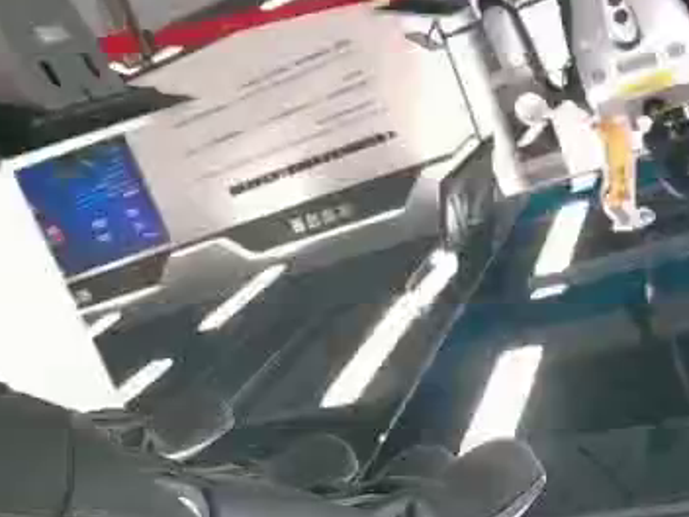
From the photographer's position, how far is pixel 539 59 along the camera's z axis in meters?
2.118

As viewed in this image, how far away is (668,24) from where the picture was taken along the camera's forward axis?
6.138ft

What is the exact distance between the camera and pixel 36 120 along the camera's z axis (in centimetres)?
134.0

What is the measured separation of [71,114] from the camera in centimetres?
136.9

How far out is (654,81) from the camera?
1.916 meters
